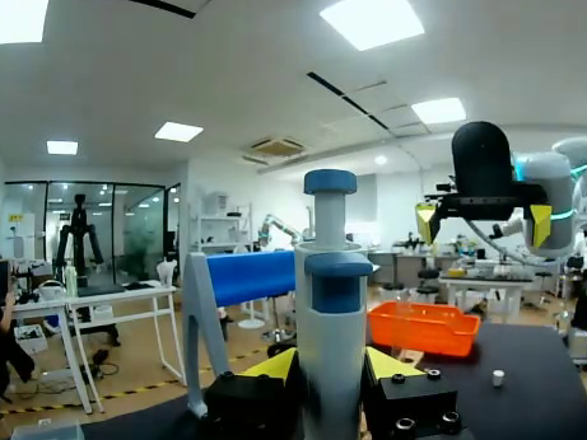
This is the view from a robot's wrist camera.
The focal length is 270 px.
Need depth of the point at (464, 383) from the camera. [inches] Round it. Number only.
15
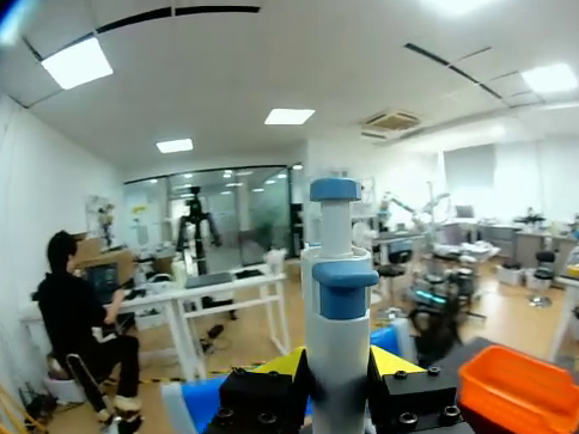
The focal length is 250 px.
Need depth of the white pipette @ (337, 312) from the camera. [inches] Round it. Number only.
3
